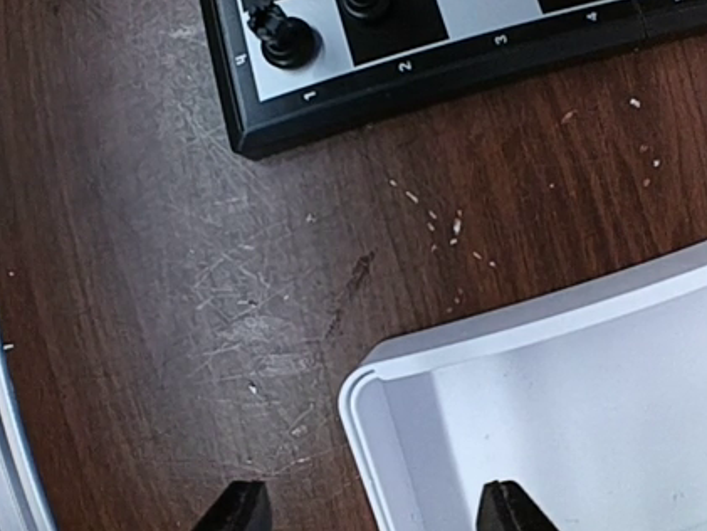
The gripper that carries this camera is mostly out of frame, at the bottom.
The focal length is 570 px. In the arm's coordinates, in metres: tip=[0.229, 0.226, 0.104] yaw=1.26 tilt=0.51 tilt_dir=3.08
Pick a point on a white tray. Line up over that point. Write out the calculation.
White tray: at (625, 397)
Spot straight below the gripper: (411, 394)
Offset right in the image ~ 0.073 m
Offset up in the image ~ -0.004 m
Image right, in the arm's axes = (cos(yaw), sin(yaw)) = (cos(1.26), sin(1.26)) = (0.306, 0.952)
Image up, in the arm's axes = (-sin(yaw), cos(yaw)) = (-0.952, 0.306)
Move = offset right * image right + offset up * image up = 0.073 * (0.306, 0.952) + (-0.004) * (-0.952, 0.306) = (0.026, 0.068) m
New position = tip + move = (0.229, 0.226) + (0.026, 0.068) = (0.255, 0.294) m
Distance to move = sqrt(0.026**2 + 0.068**2) = 0.073 m
Lined up before the move (within 0.02 m)? 0.073 >= 0.02, so no
